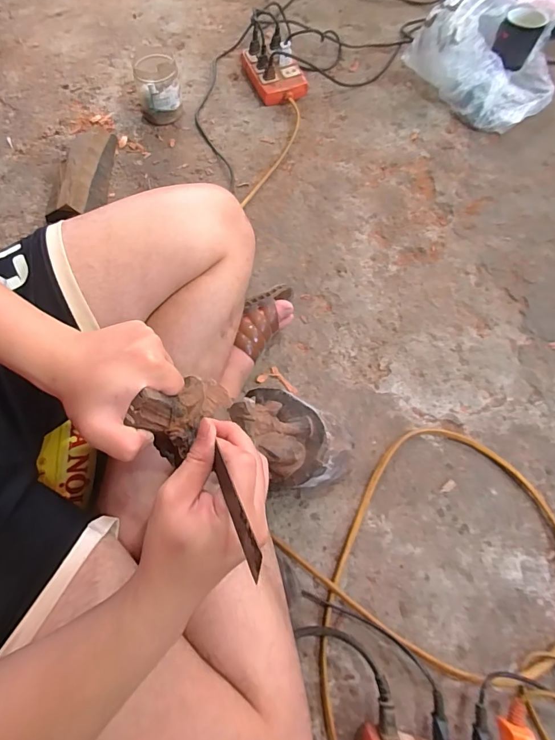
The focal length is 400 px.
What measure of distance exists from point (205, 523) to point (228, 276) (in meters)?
0.296

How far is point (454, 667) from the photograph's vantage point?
565mm

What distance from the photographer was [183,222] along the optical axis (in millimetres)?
431

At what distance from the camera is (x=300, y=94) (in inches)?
31.24

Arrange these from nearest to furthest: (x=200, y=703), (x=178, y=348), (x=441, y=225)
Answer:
(x=200, y=703) < (x=178, y=348) < (x=441, y=225)

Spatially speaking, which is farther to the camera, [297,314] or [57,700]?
[297,314]

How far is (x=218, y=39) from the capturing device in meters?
0.837

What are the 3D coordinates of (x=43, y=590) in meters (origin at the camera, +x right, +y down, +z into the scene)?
(-0.213, 0.188, 0.367)

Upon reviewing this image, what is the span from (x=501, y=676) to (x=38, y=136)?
1136mm

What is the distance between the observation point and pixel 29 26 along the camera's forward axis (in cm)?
79.3

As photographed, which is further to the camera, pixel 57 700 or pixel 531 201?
pixel 531 201

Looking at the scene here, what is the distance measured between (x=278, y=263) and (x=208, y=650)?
0.549m

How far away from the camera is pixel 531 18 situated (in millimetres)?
754

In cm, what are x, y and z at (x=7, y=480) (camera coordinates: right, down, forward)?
(-27.9, 10.7, 39.6)

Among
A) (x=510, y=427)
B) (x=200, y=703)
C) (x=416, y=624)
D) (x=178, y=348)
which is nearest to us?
(x=200, y=703)

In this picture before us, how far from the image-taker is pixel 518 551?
611mm

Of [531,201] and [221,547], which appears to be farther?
[531,201]

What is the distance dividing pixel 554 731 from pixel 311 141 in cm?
92.2

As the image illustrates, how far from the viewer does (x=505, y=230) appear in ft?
2.446

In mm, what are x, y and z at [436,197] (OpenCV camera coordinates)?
(299, -345, 768)

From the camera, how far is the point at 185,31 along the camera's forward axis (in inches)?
33.22

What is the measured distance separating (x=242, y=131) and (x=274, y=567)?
792mm

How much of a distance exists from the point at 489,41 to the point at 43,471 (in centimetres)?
111.8
